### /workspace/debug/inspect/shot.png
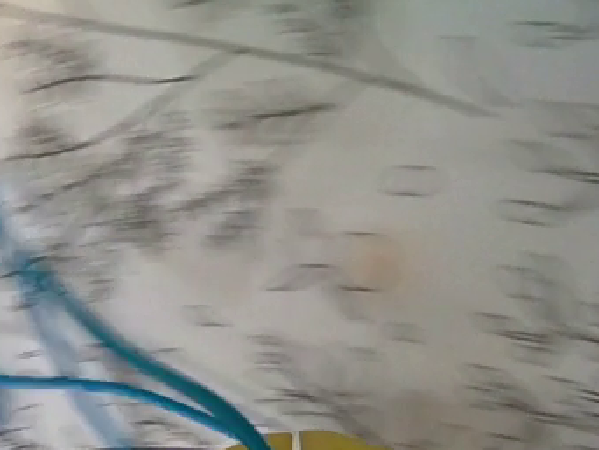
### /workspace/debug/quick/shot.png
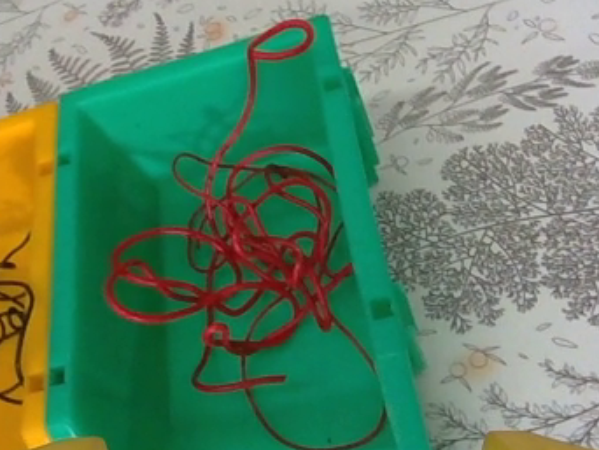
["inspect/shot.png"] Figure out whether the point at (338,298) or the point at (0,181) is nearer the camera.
the point at (338,298)
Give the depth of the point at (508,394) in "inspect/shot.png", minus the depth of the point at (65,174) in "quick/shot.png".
-17.4 centimetres
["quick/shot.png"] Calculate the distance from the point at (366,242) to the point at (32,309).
12.5 centimetres
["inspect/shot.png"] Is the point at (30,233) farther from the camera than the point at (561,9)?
yep
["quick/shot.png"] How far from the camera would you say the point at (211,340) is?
29.1 centimetres
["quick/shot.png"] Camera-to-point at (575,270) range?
27.7 centimetres
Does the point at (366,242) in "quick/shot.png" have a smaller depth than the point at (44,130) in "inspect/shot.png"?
nope
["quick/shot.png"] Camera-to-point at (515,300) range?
27.9 centimetres
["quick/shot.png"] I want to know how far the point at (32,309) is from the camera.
24.9 centimetres
